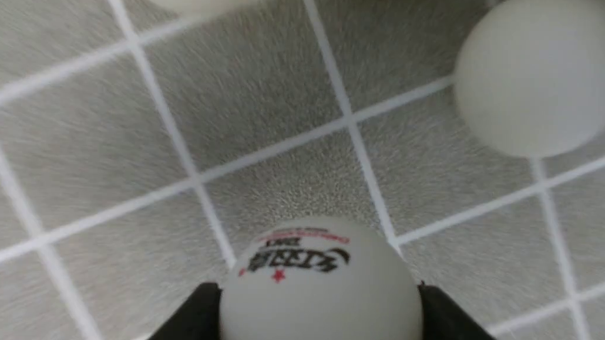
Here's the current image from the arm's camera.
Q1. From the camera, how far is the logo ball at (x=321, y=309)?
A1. Measured from the camera, the logo ball at (x=321, y=309) is 8.6 centimeters away.

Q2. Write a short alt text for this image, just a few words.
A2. White ball-like objects over gray tiles

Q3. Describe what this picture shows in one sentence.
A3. A white, rounded ball-like object with black and red printing sits at the dark gripper at the bottom edge, above a shiny gray tiled surface with white grout lines, with other plain white rounded objects partly in view at the top.

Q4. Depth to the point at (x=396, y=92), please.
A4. Relative to the camera, the point at (x=396, y=92) sits at a depth of 16.4 centimeters.

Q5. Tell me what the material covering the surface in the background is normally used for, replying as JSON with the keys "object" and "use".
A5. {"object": "gray tiles", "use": "covering floors or walls with a hard, easy-to-clean surface"}

